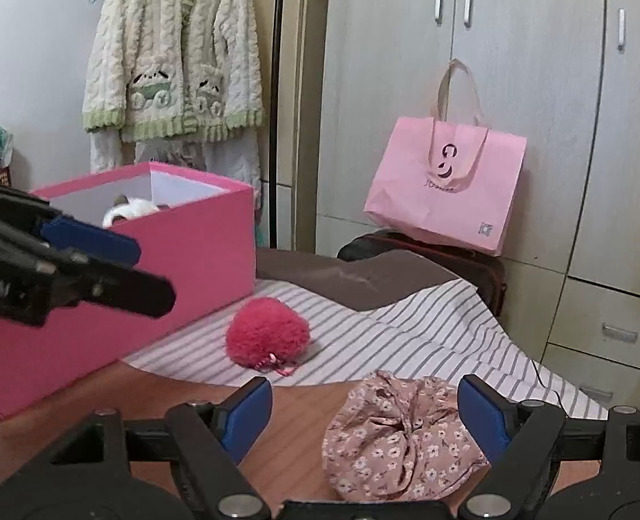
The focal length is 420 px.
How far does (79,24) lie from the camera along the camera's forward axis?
1.264 meters

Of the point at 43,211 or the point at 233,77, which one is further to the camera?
the point at 233,77

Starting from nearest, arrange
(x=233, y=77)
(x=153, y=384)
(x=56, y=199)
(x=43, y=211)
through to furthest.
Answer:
(x=43, y=211), (x=153, y=384), (x=56, y=199), (x=233, y=77)

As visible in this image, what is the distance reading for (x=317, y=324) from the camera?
37.0 cm

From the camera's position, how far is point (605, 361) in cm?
85.4

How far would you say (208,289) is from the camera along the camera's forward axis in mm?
368

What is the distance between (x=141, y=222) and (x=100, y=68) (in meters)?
0.922

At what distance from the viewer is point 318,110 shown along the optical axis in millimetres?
1334

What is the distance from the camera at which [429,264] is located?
0.543 m

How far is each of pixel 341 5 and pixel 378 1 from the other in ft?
0.357

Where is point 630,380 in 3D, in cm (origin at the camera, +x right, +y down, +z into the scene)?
(78.4, 29.8, 82.3)

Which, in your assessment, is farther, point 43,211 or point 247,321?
point 247,321

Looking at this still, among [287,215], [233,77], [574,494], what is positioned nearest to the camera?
[574,494]

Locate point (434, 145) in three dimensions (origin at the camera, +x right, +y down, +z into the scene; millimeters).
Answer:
(245, -253, 873)

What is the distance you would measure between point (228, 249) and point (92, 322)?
141mm

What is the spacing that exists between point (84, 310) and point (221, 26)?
44.24 inches

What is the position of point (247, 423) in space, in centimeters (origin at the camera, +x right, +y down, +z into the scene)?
(-2.0, 4.4, 10.7)

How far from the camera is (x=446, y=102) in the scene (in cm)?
90.1

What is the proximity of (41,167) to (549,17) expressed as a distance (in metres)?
1.721

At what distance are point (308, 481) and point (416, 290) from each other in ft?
1.041

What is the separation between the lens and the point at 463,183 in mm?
823

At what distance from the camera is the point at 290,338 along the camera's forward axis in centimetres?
30.4

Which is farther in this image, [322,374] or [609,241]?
[609,241]
